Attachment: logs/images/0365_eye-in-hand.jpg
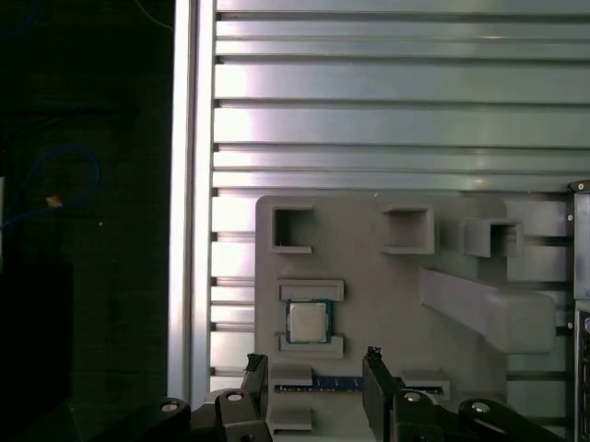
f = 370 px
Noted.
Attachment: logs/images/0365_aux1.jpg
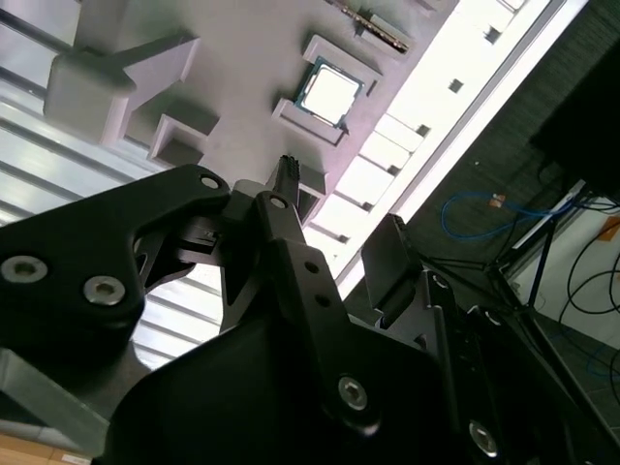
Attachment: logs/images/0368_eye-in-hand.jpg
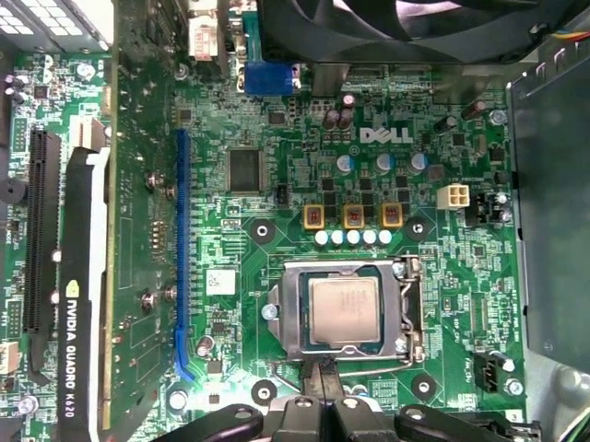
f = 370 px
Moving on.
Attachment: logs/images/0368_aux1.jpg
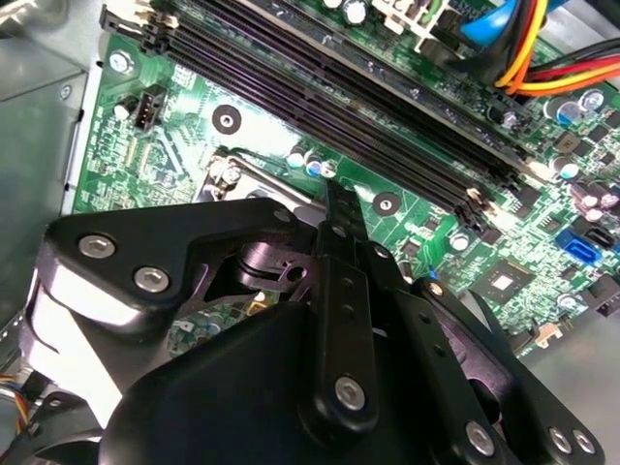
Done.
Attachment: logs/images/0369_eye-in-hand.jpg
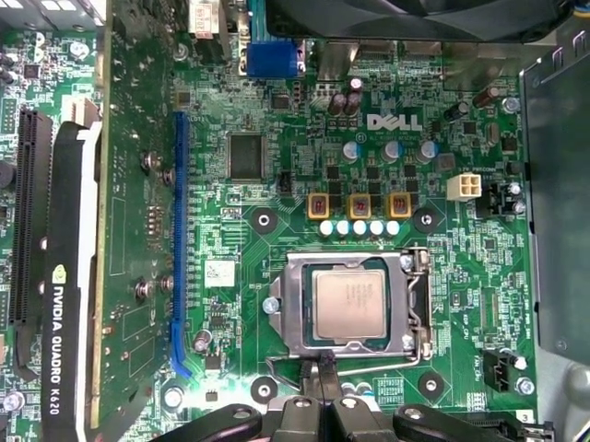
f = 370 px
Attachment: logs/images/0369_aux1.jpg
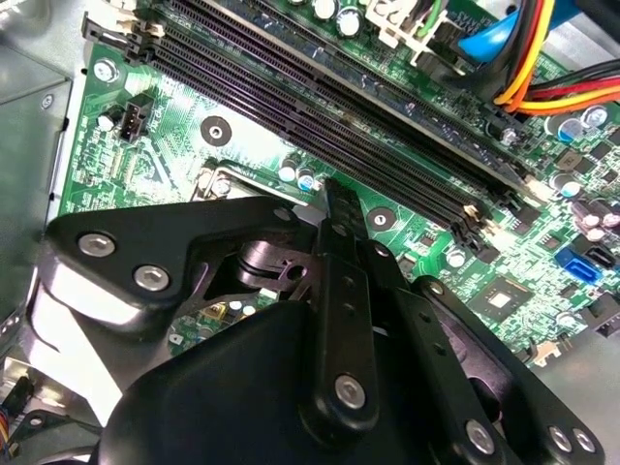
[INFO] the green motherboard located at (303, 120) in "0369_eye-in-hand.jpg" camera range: 17.1cm
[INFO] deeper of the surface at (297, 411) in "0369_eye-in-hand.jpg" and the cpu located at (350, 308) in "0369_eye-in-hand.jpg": the cpu located at (350, 308) in "0369_eye-in-hand.jpg"
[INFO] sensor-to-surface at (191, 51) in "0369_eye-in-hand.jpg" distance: 16.9cm
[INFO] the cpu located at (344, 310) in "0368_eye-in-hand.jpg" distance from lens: 16.8cm
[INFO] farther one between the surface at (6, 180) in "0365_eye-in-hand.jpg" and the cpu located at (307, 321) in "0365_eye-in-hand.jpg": the surface at (6, 180) in "0365_eye-in-hand.jpg"
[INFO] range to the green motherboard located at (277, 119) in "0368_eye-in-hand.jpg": 17.9cm
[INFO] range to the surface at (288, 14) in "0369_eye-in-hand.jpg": 10.8cm
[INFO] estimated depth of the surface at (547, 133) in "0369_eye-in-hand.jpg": 17.3cm
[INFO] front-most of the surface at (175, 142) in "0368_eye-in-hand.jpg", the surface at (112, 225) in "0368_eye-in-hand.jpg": the surface at (112, 225) in "0368_eye-in-hand.jpg"
